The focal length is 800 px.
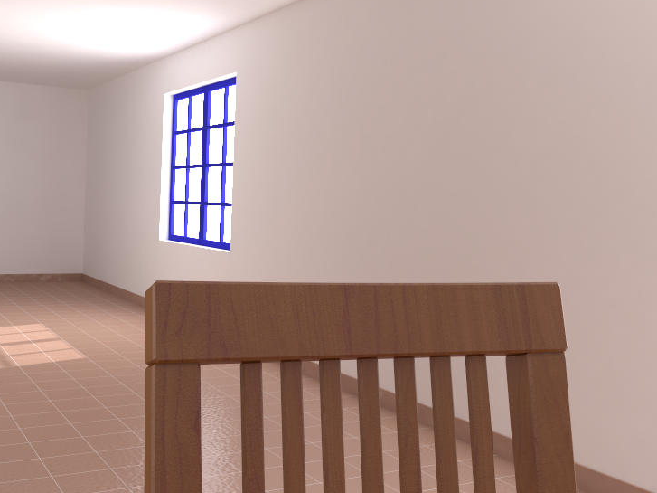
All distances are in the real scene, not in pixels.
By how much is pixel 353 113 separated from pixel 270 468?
7.43 feet

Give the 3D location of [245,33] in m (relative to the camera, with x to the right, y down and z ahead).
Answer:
(-0.65, -1.65, 6.15)

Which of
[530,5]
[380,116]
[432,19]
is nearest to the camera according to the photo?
[530,5]

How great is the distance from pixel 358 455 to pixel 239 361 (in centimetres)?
319

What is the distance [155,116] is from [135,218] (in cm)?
119

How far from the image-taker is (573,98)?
336 centimetres

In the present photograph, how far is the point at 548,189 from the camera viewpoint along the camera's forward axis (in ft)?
11.4

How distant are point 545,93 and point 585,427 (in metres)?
1.41

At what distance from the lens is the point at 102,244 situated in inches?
378

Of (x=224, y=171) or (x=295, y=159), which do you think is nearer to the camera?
(x=295, y=159)

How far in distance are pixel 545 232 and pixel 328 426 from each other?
10.0 ft

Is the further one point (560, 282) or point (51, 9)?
point (51, 9)

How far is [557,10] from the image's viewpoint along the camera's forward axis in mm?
3438

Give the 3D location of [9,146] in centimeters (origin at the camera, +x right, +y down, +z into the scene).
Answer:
(-399, -124, 985)

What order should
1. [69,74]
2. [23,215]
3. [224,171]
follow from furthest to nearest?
1. [23,215]
2. [69,74]
3. [224,171]

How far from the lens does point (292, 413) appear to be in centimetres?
59

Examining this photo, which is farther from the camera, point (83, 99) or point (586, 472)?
point (83, 99)

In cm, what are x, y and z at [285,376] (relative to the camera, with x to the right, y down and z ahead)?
(-3, 9, 59)

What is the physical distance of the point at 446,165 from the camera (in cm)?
407

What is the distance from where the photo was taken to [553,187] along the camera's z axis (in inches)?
136

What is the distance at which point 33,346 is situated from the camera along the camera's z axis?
5.81 m

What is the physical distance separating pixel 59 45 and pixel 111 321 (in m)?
2.59

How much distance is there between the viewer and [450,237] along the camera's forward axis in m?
4.04
